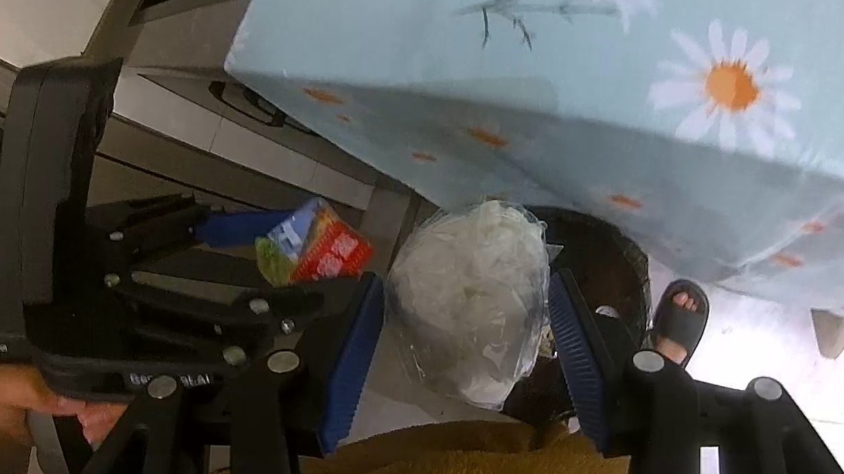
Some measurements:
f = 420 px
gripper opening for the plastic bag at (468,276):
4.5 centimeters
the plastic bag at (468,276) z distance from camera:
10.5 centimeters
